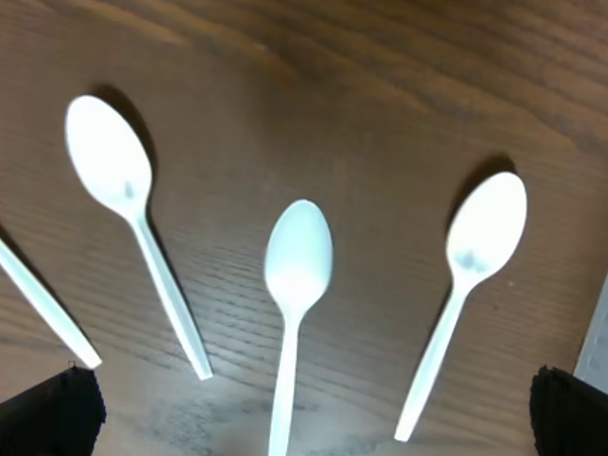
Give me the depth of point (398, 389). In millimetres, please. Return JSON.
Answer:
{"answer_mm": 274}
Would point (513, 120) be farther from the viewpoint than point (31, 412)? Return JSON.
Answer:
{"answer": true}
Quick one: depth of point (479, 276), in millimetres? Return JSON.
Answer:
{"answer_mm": 258}
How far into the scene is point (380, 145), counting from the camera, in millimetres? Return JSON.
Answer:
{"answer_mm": 256}
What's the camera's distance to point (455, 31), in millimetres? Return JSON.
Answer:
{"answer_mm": 249}
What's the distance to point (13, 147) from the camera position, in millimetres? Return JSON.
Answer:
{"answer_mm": 255}
